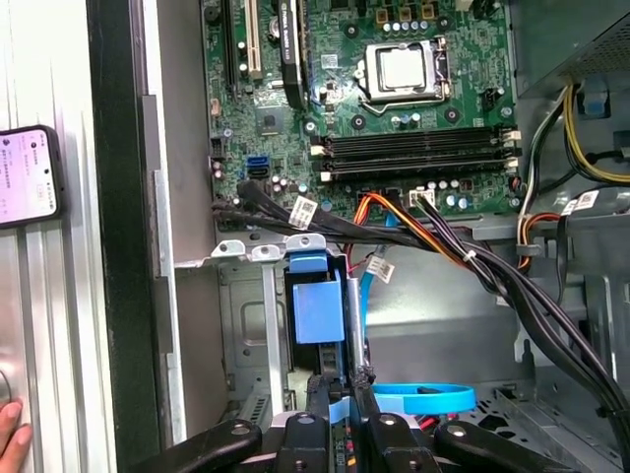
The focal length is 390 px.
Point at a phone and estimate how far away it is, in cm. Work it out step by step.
Location: (30, 150)
Endpoints: (31, 126), (31, 222)
Size in the image = 222 − 126 = 96 px
Physical size ≈ 8.0 cm
Distance = focal length × physical size / size in the image = 390 × 8.0 / 96 = 32.5 cm
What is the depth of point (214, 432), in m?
0.101
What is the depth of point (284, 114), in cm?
31.3
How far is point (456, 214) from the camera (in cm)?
31.1
